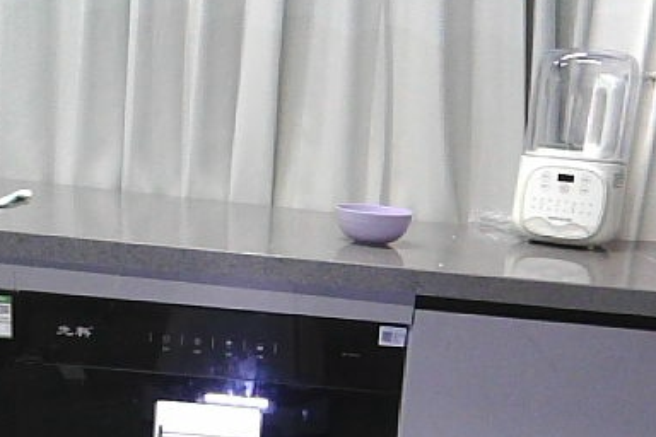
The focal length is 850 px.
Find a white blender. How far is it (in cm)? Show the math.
Pixel: (569, 192)
Endpoints: (563, 242), (588, 49)
Span in pixels = sqrt((588 - 563)^2 + (242 - 49)^2) = 195 px
Actual span: about 36.2 cm
Depth = focal length * actual span / span in pixels = 850 * 36.2 / 195 = 157.8 cm
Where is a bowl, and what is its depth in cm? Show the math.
Pixel: (364, 222)
Endpoints: (339, 223), (409, 223)
Span in pixels = 409 - 339 = 70 px
Actual span: about 11.8 cm
Depth = focal length * actual span / span in pixels = 850 * 11.8 / 70 = 143.3 cm
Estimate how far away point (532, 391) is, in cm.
124.2
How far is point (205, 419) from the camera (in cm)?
127.8
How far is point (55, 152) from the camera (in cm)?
186.7
